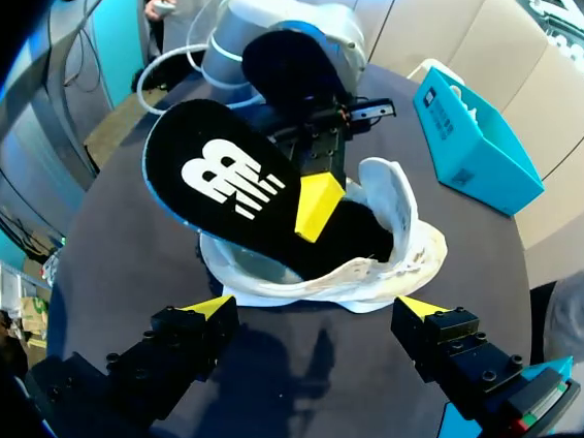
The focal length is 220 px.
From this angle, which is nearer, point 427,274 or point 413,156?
point 427,274

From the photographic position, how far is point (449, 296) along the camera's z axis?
250 millimetres

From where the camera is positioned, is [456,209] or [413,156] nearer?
[456,209]

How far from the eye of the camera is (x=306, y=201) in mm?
128

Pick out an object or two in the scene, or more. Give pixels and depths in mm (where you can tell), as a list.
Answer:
- insole [228,188]: 96 mm
- shoe [425,251]

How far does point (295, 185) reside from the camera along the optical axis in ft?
0.432

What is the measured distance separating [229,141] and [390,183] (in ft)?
0.359

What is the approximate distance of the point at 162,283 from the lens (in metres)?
0.222

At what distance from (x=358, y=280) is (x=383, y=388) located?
0.558 ft

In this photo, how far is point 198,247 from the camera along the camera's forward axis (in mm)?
251

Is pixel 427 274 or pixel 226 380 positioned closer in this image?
pixel 226 380

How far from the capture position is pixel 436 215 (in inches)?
12.61

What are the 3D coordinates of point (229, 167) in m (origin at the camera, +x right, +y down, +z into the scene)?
(-0.029, -0.024, 0.096)

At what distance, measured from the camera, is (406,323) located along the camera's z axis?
0.286ft

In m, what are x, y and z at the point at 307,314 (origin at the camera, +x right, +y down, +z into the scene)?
(0.016, 0.108, 0.228)

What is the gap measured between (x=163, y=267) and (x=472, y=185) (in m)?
0.555

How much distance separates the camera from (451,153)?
329 mm

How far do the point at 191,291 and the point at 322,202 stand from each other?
0.627 ft
